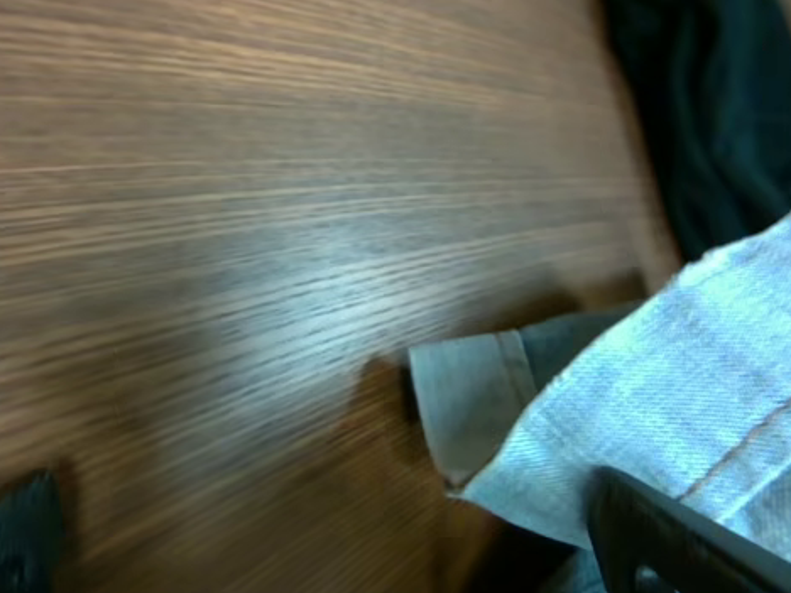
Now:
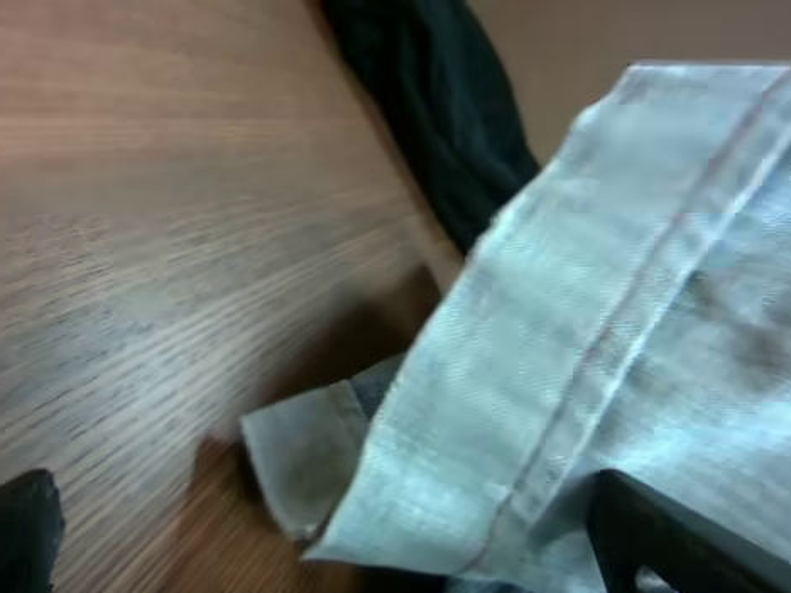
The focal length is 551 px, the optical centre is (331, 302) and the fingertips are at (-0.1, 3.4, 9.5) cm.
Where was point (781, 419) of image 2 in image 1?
out of view
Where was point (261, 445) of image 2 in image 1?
[424, 378]
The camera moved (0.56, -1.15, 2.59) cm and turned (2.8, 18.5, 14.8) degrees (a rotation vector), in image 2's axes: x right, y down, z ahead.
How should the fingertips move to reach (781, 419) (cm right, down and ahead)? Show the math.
Match in image 1: out of view, so can't triangulate
Estimated depth ≈ 8.9 cm
Right of the camera = (x − centre x) × depth / focal length = (781 − 331) × 8.9 / 551 = 7.3 cm
Down from the camera = (y − centre y) × depth / focal length = (419 − 302) × 8.9 / 551 = 1.9 cm
From the fingertips = (right, down, depth) − fingertips = (7.3, 1.9, 8.9) − (-0.1, 3.4, 9.5) = (7.4, -1.5, -0.6) cm
Between the fingers? no
